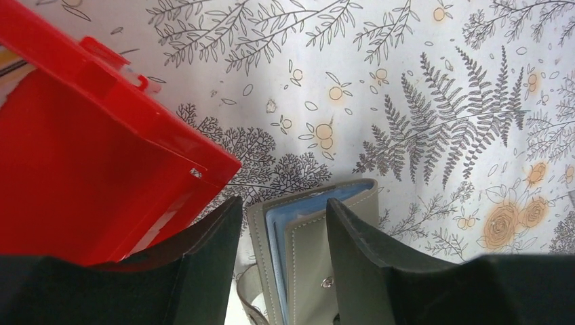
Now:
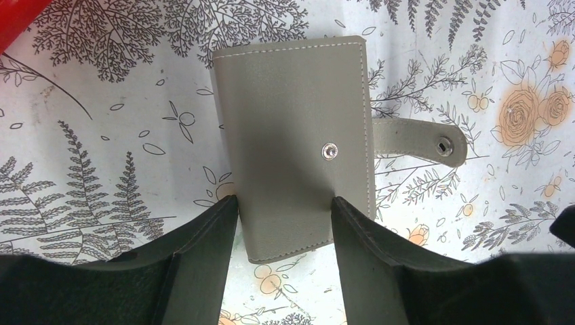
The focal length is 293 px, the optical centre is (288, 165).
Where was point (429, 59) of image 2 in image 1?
[426, 199]
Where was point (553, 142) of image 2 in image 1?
[531, 239]
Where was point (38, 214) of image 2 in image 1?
out of view
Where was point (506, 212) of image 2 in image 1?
hidden
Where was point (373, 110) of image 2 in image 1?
hidden
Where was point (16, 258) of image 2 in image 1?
on the gripper
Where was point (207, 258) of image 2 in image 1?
on the gripper
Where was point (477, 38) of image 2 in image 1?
[466, 177]
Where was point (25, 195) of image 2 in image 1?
out of view
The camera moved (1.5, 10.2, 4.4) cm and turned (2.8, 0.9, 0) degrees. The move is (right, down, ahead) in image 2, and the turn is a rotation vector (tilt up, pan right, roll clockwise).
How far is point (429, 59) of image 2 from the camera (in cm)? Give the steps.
In image 1: (426, 199)
Lens distortion: small
With the camera's turn undone = (426, 199) rotated by (-2.8, -0.9, 0) degrees = (421, 213)
Shift in y = 213 − 59 = 154 px
Pixels from centre = 213 − 165 = 48 px
Depth = (focal length × move down − pixels from centre × move ahead) ÷ shift = (293 × 10.2 − 48 × 4.4) ÷ 154 = (2988.6 − 211.2) ÷ 154 = 2777.4 ÷ 154 = 18.0 cm
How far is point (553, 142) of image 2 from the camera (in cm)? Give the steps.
In image 1: (531, 239)
Lens distortion: small
With the camera's turn undone = (531, 239) rotated by (-2.8, -0.9, 0) degrees = (527, 253)
Shift in y = 253 − 142 = 111 px
Pixels from centre = 253 − 165 = 88 px
Depth = (focal length × move down − pixels from centre × move ahead) ÷ shift = (293 × 10.2 − 88 × 4.4) ÷ 111 = (2988.6 − 387.2) ÷ 111 = 2601.4 ÷ 111 = 23.4 cm
